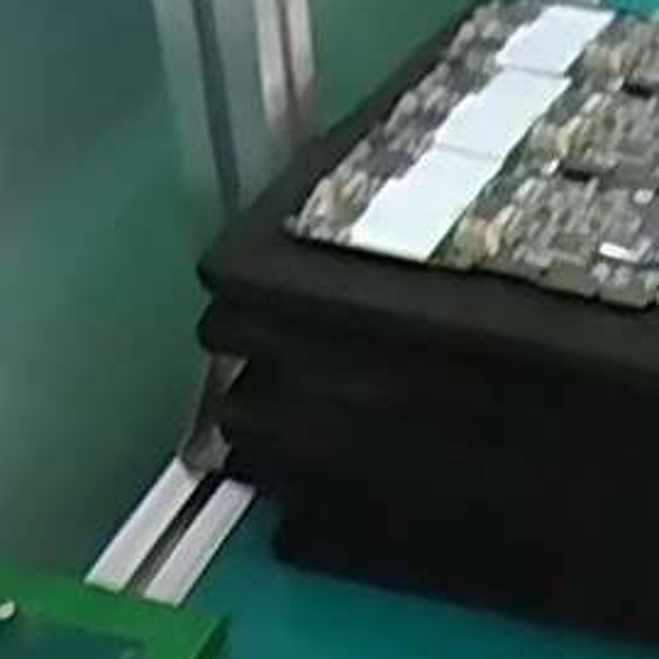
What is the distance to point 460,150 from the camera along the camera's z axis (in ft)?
1.78

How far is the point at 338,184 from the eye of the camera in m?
0.53

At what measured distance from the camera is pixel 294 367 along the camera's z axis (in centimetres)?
51.2

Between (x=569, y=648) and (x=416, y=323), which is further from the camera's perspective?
(x=569, y=648)

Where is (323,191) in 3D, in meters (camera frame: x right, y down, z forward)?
(-0.002, -0.046, 0.525)

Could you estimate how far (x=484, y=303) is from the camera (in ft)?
1.56

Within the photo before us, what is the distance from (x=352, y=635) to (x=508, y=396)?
12.5 centimetres

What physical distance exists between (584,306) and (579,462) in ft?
0.17

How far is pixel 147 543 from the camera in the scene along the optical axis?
0.61 m

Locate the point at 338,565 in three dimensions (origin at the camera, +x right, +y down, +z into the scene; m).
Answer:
(0.003, 0.084, 0.549)

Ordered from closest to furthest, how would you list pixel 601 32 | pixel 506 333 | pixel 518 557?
1. pixel 506 333
2. pixel 518 557
3. pixel 601 32

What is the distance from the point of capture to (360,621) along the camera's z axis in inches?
21.74

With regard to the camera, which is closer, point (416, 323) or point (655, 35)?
point (416, 323)

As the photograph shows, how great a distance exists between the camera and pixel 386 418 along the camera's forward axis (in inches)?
20.06

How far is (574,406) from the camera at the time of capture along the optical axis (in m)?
0.47

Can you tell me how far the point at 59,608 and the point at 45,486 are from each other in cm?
139.3

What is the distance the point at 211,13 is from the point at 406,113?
8.8 cm

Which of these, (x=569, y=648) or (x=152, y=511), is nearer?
(x=569, y=648)

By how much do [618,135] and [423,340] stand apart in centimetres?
12.0

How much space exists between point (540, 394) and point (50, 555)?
1517 mm

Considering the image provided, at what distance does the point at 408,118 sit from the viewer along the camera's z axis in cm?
56.1

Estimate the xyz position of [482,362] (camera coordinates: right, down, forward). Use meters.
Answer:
(0.047, 0.010, 0.478)

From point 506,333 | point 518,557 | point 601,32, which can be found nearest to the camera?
point 506,333
